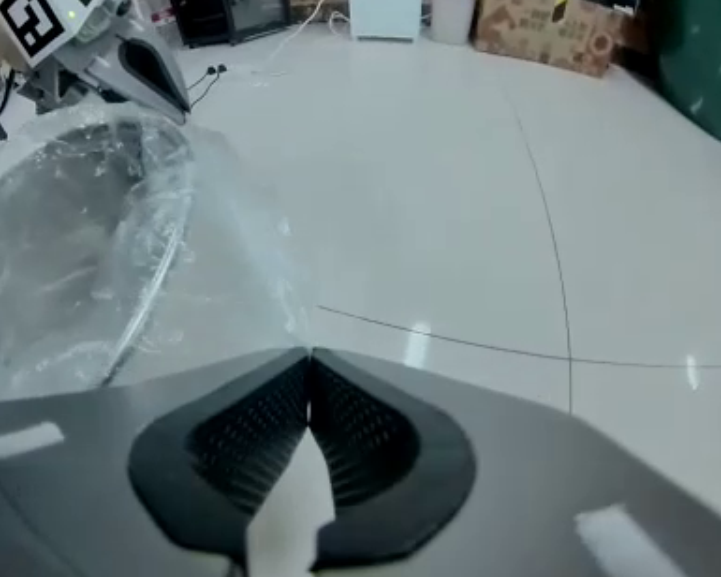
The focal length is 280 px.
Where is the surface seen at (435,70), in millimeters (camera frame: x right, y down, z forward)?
(287, -716, 773)

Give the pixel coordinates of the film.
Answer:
(218, 285)

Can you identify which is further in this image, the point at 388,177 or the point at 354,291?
the point at 388,177

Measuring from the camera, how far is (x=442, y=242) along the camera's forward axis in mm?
455

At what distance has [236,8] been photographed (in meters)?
0.860

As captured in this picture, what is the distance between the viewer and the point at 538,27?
0.737 meters

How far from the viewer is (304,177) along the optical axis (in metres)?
0.519

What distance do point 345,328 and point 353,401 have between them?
0.297 m

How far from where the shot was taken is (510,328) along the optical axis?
39.3 cm

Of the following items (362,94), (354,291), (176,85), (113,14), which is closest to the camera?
(113,14)

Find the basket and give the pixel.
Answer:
[58,248]

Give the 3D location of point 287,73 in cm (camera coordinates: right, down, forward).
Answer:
(-23.7, -73.3, 76.6)

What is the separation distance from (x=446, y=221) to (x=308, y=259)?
24.2 cm

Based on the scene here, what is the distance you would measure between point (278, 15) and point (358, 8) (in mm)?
587

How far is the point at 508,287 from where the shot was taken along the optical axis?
42.0cm

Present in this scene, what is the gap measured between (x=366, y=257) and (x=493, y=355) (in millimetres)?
226

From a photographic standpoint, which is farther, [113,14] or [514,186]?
[514,186]

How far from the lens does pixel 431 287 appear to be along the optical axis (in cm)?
42.0

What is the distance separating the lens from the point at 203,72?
81.9 cm
